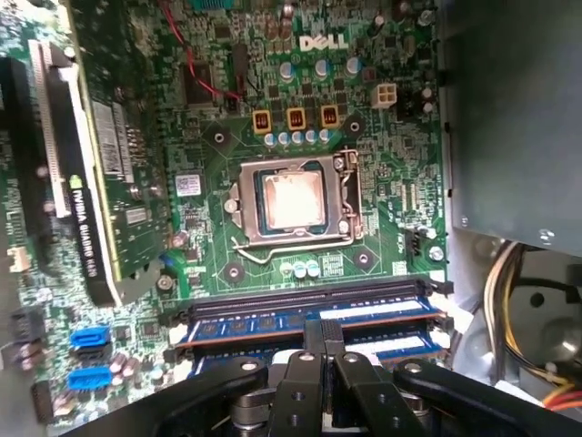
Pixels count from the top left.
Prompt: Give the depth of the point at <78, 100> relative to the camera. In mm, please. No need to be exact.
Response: 122 mm

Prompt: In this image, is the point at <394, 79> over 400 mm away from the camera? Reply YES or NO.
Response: NO

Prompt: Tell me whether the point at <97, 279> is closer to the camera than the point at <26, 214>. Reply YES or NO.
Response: YES

